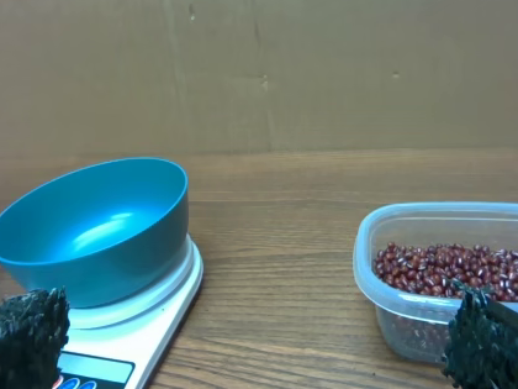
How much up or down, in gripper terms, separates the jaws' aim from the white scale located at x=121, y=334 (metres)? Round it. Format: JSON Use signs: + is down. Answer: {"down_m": 0.18}
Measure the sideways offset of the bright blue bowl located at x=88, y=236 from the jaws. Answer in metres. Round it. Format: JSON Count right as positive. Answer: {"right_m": -0.18}
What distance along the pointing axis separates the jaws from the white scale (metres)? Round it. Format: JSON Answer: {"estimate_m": 0.16}
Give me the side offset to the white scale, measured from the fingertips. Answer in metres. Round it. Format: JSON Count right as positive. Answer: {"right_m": -0.11}
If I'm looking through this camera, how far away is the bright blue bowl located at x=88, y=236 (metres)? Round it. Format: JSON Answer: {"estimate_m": 0.41}
